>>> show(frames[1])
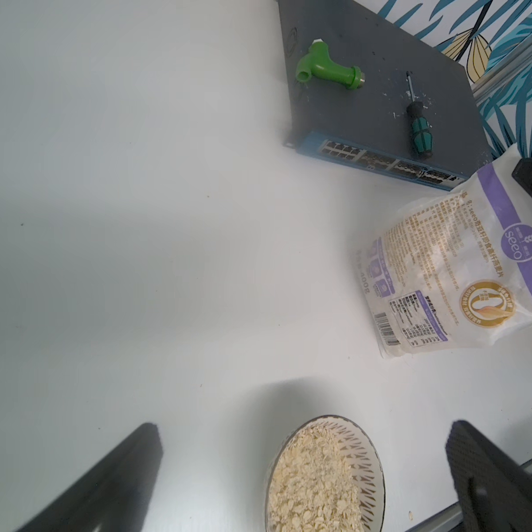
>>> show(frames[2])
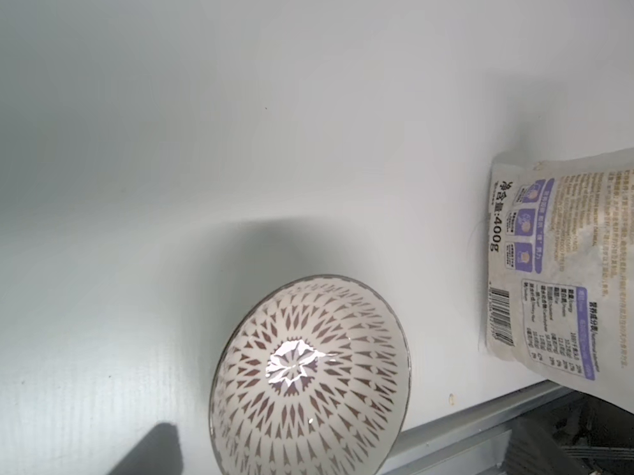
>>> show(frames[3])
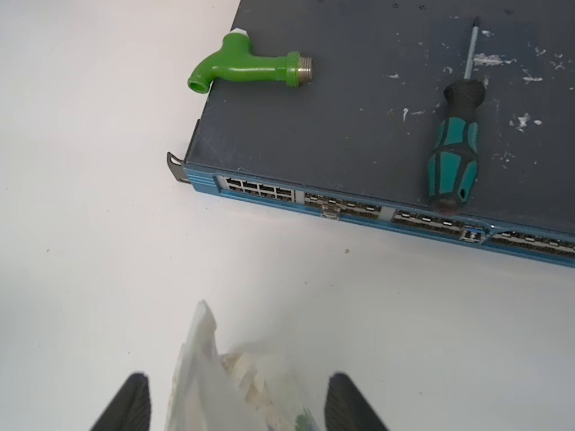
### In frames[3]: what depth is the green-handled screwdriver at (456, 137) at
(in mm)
255

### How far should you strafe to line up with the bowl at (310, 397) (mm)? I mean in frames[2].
left 19

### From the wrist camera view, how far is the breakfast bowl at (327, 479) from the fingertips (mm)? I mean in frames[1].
204

